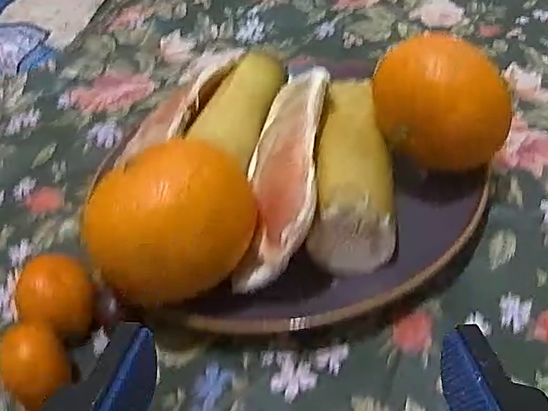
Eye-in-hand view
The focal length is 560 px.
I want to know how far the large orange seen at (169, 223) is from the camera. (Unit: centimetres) 18.1
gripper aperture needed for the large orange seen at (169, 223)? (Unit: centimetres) 6.5
